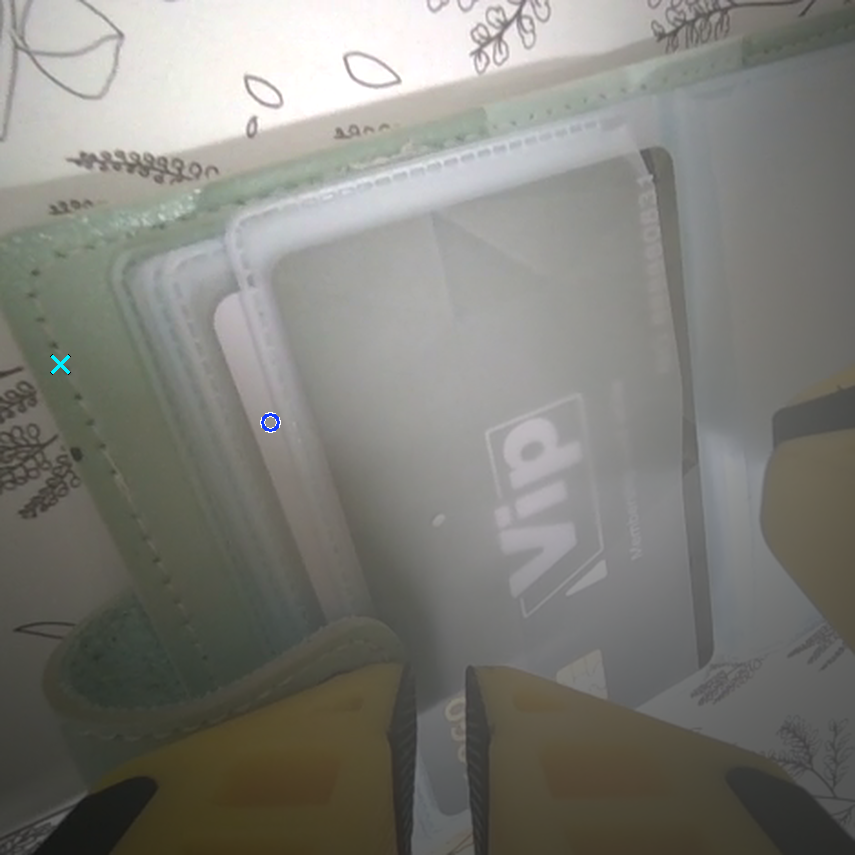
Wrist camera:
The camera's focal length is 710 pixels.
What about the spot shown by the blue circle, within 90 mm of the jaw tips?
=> Yes.
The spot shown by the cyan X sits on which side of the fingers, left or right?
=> Left.
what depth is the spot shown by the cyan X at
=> 74 mm.
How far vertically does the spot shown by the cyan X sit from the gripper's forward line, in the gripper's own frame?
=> Up by 47 mm.
